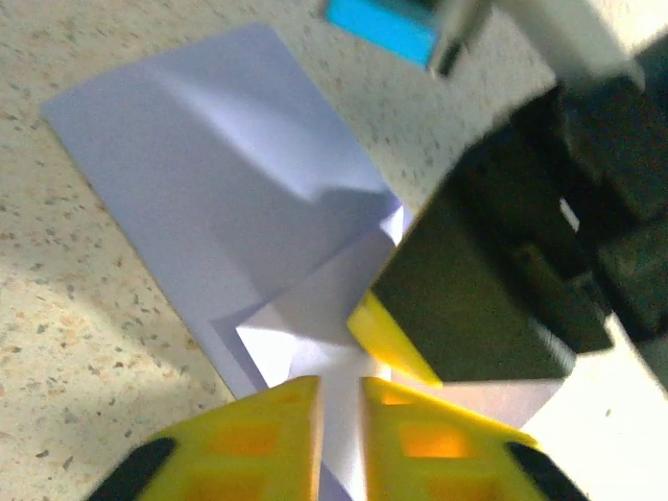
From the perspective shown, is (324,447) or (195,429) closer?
(195,429)

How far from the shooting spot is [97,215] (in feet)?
0.468

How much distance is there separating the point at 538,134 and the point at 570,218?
0.070 ft

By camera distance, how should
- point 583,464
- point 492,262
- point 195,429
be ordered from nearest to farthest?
point 195,429 < point 492,262 < point 583,464

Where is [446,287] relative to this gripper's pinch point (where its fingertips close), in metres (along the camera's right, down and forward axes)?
(0.028, -0.024, 0.013)

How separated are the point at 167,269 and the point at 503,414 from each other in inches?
5.46

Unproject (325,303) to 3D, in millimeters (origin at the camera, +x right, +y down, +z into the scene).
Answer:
(-3, 20, 154)

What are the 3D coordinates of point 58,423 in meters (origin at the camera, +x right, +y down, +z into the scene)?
(-0.085, 0.053, 0.124)

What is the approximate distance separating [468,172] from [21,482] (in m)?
0.153

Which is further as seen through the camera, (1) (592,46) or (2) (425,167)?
(2) (425,167)

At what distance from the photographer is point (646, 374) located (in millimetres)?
179

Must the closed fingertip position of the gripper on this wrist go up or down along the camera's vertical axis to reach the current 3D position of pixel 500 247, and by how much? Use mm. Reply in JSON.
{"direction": "up", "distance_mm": 35}

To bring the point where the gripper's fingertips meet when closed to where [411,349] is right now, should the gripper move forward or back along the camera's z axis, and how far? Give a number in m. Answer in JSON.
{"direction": "forward", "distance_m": 0.025}

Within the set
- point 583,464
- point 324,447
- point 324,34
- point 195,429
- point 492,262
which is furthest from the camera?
point 324,34

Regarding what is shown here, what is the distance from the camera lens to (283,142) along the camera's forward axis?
0.551ft

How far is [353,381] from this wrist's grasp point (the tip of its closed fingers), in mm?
57

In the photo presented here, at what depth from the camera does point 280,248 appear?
155 millimetres

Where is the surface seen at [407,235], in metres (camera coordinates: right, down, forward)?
(0.020, -0.004, 0.108)

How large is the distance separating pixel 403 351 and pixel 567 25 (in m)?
0.089

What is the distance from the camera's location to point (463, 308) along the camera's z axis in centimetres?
10.6

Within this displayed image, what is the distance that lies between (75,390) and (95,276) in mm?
37

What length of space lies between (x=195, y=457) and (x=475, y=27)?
0.370 feet

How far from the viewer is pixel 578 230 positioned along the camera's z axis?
0.089 metres

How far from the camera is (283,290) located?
15.1 cm

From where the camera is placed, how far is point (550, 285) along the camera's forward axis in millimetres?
101

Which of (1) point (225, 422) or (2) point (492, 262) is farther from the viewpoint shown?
(2) point (492, 262)

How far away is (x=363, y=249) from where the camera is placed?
0.163 metres
